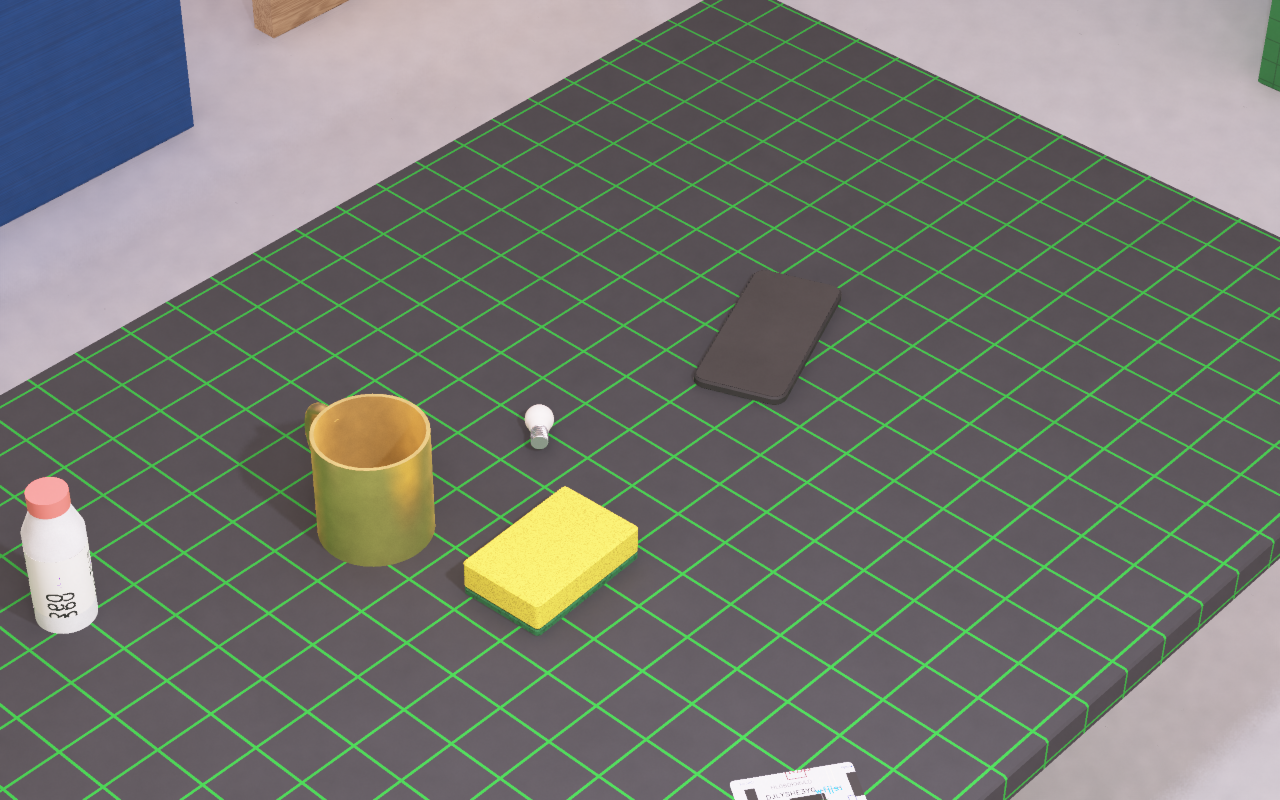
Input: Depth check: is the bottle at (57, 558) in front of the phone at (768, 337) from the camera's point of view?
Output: Yes.
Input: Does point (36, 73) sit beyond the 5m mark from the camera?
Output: No.
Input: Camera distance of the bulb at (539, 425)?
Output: 2.14m.
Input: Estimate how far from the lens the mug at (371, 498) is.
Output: 1.99m.
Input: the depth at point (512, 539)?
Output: 2.01m.
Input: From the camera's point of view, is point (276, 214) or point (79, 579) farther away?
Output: Point (276, 214).
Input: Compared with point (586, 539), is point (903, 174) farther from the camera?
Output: Yes.
